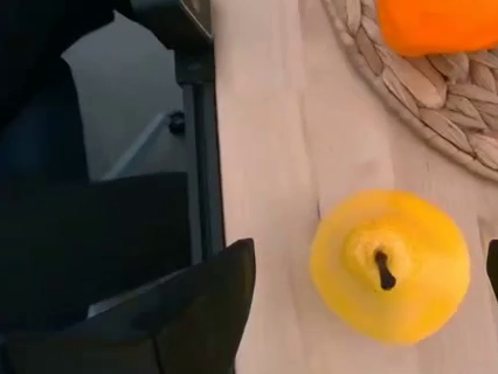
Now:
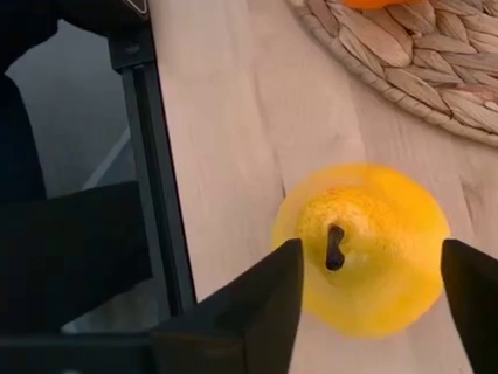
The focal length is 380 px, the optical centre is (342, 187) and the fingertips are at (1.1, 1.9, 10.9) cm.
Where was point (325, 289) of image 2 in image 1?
[362, 300]
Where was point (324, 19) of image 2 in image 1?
[370, 58]
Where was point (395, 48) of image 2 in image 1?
[431, 91]
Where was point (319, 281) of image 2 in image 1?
[360, 294]
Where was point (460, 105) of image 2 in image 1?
[483, 149]
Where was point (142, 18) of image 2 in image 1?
[208, 41]
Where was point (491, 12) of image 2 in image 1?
out of view
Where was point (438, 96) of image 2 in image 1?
[465, 138]
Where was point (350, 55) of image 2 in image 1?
[390, 93]
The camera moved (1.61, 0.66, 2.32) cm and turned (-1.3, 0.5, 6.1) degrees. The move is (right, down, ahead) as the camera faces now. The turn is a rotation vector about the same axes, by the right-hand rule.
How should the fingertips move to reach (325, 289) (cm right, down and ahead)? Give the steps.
Same point in image 1: (362, 300)
Lens distortion: small
Without the rotation = (362, 300) rotated by (1.3, -0.5, -6.1) degrees = (370, 288)
Shift in x = 370 - 325 = 45 px
Pixels from centre = 370 - 342 = 28 px
Depth = (focal length · move right - pixels from centre · move ahead) / shift = (380 · 1.61 - 28 · 2.32) / 45 = (611.8 - 64.96) / 45 = 546.84 / 45 = 12.2 cm
Right of the camera = (x - centre x) · depth / focal length = (325 - 342) · 12.2 / 380 = -0.5 cm
Down from the camera = (y - centre y) · depth / focal length = (289 - 187) · 12.2 / 380 = 3.3 cm
From the fingertips = (right, down, depth) - fingertips = (-0.5, 3.3, 12.2) - (1.1, 1.9, 10.9) = (-1.6, 1.4, 1.3) cm
Between the fingers? maybe
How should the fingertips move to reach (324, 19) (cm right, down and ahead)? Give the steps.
Same point in image 1: (370, 58)
Lens distortion: small
Without the rotation = (370, 58) rotated by (1.3, -0.5, -6.1) degrees = (352, 46)
Shift in x = 352 - 324 = 28 px
Pixels from centre = 352 - 342 = 10 px
Depth = (focal length · move right - pixels from centre · move ahead) / shift = (380 · 1.61 - 10 · 2.32) / 28 = (611.8 - 23.2) / 28 = 588.6 / 28 = 21.0 cm
Right of the camera = (x - centre x) · depth / focal length = (324 - 342) · 21.0 / 380 = -1.0 cm
Down from the camera = (y - centre y) · depth / focal length = (19 - 187) · 21.0 / 380 = -9.3 cm
From the fingertips = (right, down, depth) - fingertips = (-1.0, -9.3, 21.0) - (1.1, 1.9, 10.9) = (-2.1, -11.2, 10.1) cm
Between the fingers? no
